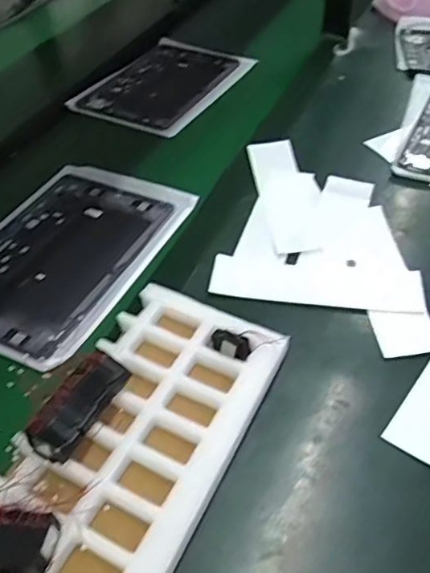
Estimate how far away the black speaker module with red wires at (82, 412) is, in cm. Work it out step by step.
Edge pixels: (112, 358), (37, 455)
Physical size ≈ 9.6 cm
Size in pixels = √((112 - 37)² + (455 - 358)²) = 123 px
Focal length ≈ 540 px
Depth = focal length · physical size / size in pixels = 540 · 9.6 / 123 = 42.1 cm
